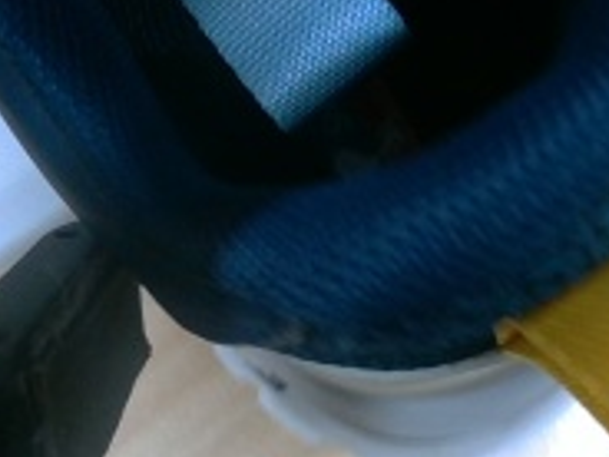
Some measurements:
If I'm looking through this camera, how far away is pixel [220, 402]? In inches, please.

Somewhere near 6 in.

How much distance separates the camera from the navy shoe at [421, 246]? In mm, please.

Around 73 mm.

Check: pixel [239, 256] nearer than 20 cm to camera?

yes

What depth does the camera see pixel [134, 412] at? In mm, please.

Around 155 mm.

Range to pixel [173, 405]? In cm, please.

Depth: 15 cm.

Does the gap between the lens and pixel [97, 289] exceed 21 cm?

no

